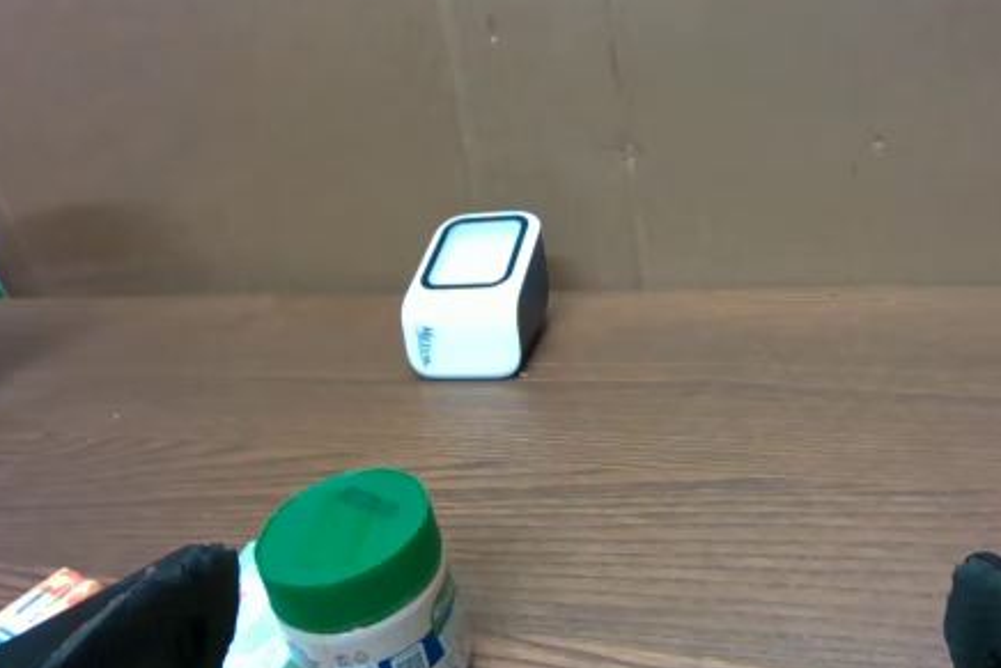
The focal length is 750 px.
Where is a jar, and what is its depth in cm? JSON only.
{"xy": [350, 549], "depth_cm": 26.7}
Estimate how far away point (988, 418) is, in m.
0.419
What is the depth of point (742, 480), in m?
0.400
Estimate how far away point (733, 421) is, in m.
0.451
